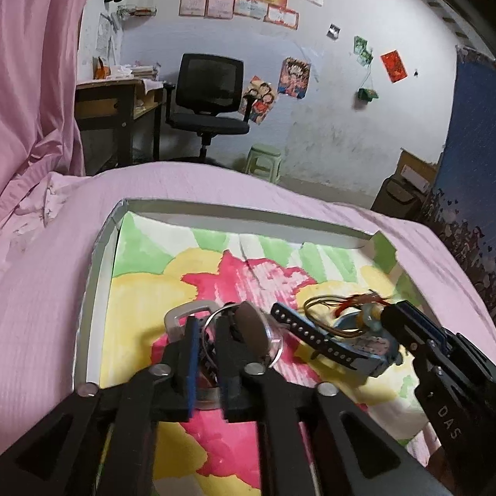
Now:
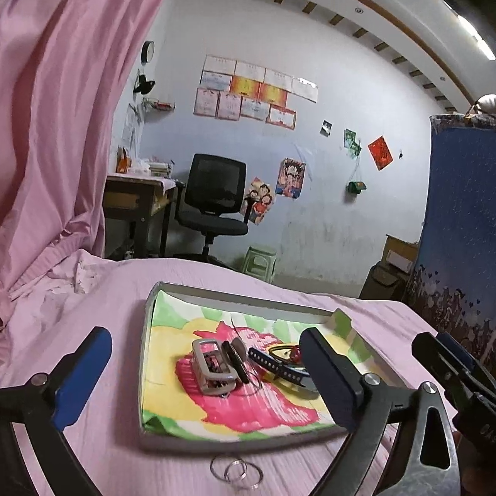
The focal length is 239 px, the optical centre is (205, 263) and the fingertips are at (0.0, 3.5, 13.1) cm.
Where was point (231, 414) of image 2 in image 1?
[248, 444]
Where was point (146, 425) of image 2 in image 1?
out of view
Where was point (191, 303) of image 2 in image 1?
[178, 226]
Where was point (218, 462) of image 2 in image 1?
out of view
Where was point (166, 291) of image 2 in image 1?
[137, 211]
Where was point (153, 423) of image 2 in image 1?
out of view
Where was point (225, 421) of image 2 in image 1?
[238, 466]
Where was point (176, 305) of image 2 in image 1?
[153, 232]
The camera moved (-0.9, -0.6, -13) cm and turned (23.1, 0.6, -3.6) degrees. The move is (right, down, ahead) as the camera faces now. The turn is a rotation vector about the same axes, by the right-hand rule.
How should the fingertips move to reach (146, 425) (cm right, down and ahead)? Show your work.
Same point in image 1: out of view, so can't triangulate
Depth ≈ 12.9 cm
Right of the camera ≈ -4.0 cm
Down from the camera ≈ 10.9 cm
Offset = (right, down, depth) - fingertips = (-4.0, 10.9, 12.9) - (0.0, 3.5, 13.1) = (-4.0, 7.4, -0.2) cm
Between the fingers? no
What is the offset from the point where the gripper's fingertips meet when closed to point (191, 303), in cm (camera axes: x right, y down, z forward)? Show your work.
Same point in image 1: (178, 226)
Lens distortion: too large to triangulate
Depth ≈ 35.8 cm
Right of the camera ≈ -2.1 cm
Down from the camera ≈ 6.2 cm
Offset = (right, down, depth) - fingertips = (-2.1, 6.2, 35.8) - (0.0, 3.5, 13.1) = (-2.1, 2.7, 22.7) cm
Between the fingers? no
